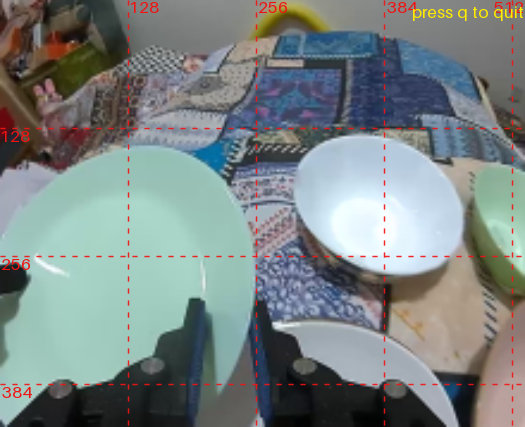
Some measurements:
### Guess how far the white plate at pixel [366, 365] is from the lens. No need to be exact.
Roughly 157 millimeters.

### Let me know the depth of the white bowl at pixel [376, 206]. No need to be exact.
Roughly 269 millimeters.

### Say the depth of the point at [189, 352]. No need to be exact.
Roughly 82 millimeters.

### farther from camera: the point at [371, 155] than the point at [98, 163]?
Yes.

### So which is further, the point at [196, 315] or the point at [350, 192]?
The point at [350, 192].

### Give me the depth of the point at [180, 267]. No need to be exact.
Roughly 136 millimeters.

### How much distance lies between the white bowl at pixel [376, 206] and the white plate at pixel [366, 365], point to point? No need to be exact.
Roughly 154 millimeters.

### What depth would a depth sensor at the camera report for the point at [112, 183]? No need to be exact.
Roughly 163 millimeters.

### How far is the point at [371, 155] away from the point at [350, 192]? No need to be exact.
Roughly 40 millimeters.

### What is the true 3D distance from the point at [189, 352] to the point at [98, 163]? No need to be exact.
Roughly 140 millimeters.

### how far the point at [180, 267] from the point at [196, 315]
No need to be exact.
Roughly 38 millimeters.

